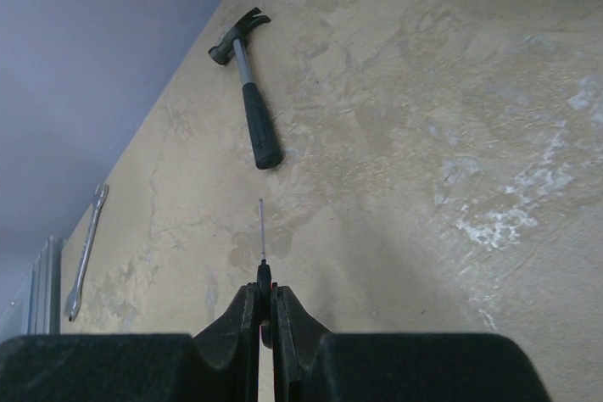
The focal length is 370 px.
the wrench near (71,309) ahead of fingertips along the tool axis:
0.16 m
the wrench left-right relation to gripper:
left
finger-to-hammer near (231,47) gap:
0.27 m
